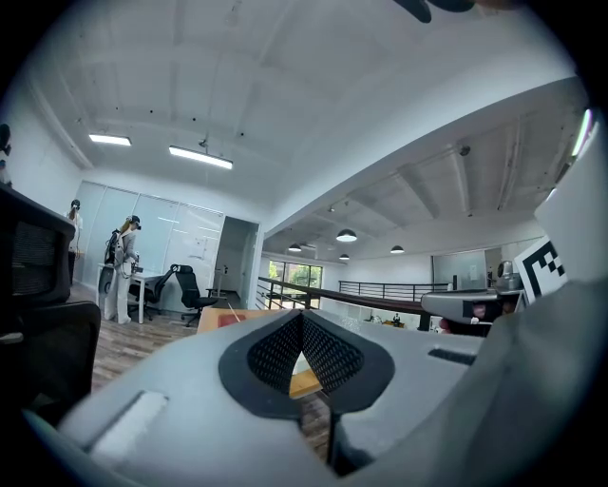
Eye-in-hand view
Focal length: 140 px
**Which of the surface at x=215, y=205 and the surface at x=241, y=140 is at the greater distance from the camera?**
the surface at x=215, y=205

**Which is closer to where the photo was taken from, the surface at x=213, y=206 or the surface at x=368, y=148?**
The closer one is the surface at x=368, y=148.

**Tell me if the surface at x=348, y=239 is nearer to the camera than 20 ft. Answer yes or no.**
Yes.

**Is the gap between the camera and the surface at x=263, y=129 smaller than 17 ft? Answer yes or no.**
Yes.

